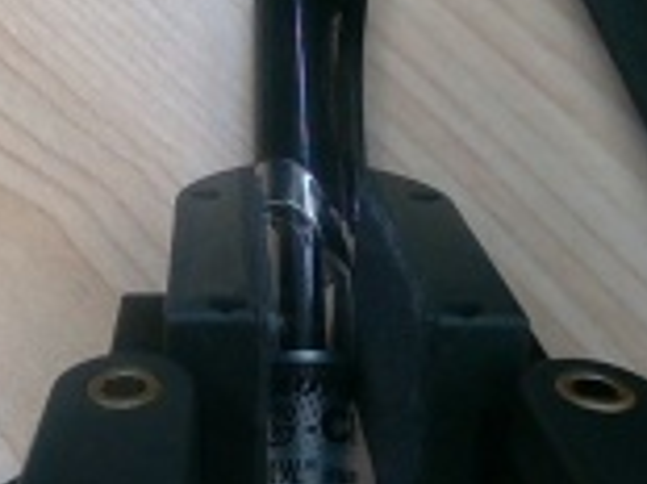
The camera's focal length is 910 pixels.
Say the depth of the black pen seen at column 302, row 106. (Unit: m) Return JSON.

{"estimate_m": 0.098}

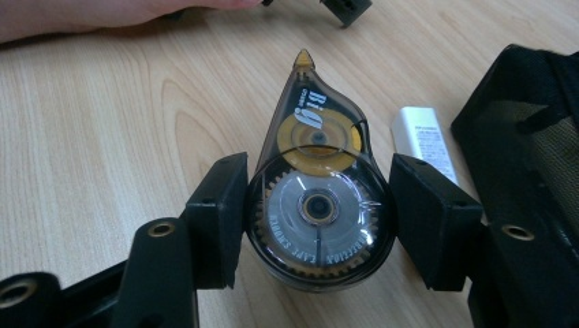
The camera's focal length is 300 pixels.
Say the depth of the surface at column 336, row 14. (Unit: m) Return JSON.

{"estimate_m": 0.210}

